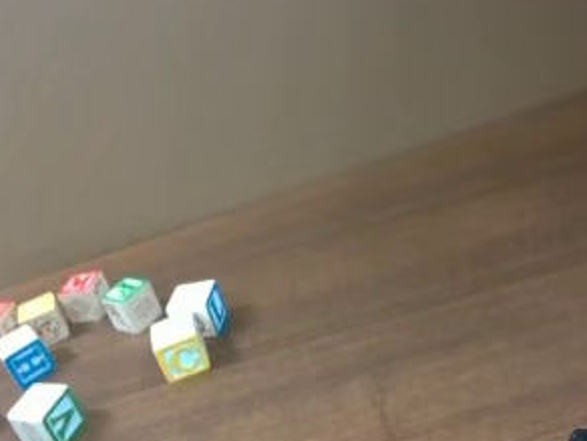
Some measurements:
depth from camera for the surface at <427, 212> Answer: It's roughly 52.2 centimeters from the lens.
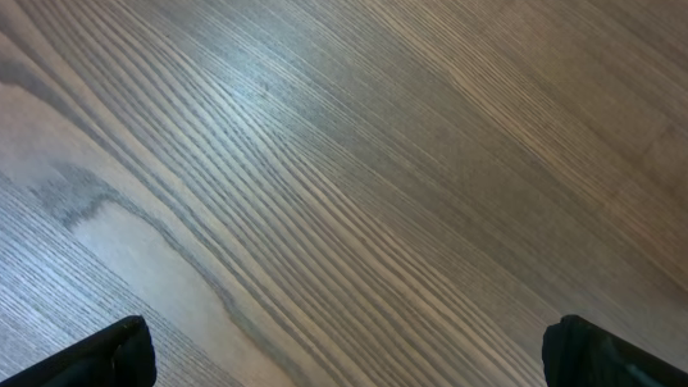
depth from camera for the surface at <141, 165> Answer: It's roughly 30.9 centimeters from the lens.
